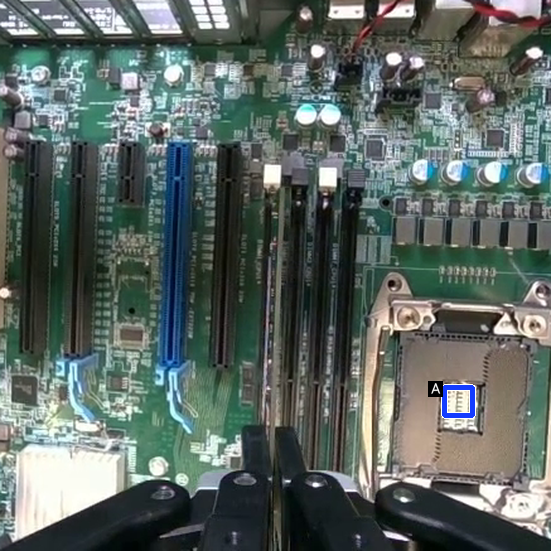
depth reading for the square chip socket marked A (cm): 19.6
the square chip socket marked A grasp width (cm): 4.7
